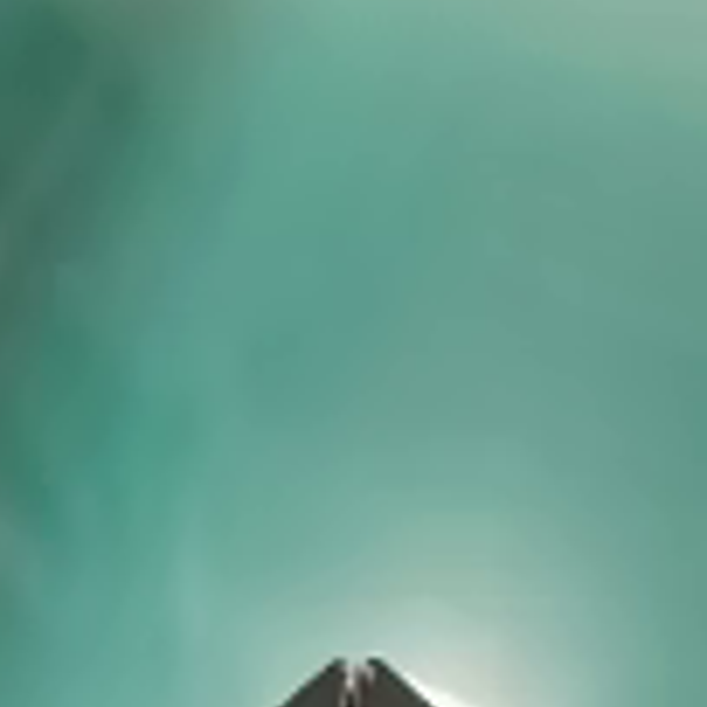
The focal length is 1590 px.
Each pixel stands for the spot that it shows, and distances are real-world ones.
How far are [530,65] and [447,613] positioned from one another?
0.20 m

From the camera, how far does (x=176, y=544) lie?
0.55 m

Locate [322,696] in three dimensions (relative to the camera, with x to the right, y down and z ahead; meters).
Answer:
(-0.003, 0.034, 0.155)

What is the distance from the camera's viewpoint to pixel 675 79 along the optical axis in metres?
0.57

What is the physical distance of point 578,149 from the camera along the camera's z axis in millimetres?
569

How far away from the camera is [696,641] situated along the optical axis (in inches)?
19.65

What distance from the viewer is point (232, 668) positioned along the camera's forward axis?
0.53 m

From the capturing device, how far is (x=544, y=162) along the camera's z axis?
1.871 ft

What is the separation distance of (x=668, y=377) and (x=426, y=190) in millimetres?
113

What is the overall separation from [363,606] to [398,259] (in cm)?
12.7

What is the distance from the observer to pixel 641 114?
56.7 centimetres

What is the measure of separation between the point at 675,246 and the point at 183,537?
196mm

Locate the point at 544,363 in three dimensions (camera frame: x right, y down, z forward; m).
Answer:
(0.065, 0.004, 0.544)

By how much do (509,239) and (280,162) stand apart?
0.309 feet

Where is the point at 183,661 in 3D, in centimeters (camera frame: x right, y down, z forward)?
(-5.8, 10.5, 53.3)

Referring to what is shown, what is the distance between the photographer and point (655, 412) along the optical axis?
52.8 centimetres

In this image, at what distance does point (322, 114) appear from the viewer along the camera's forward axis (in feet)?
1.97

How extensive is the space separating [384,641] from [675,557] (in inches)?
3.84
